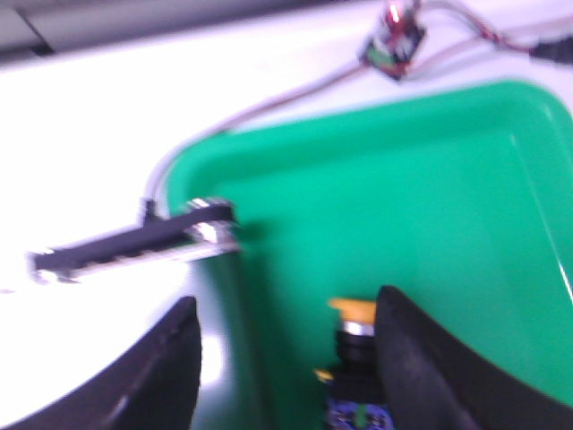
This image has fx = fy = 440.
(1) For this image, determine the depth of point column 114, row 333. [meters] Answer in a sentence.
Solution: Point column 114, row 333 has a depth from the camera of 0.205m.
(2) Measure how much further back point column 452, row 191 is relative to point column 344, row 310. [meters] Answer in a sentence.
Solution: Seen from the camera, point column 452, row 191 lies further off than point column 344, row 310 by about 0.045m.
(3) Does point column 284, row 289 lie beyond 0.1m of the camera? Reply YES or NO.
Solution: YES.
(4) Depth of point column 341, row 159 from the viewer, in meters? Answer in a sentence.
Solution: The range from the camera to point column 341, row 159 is 0.296m.
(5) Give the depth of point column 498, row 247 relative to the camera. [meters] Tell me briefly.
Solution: Point column 498, row 247 lies at roughly 0.284m from the camera.
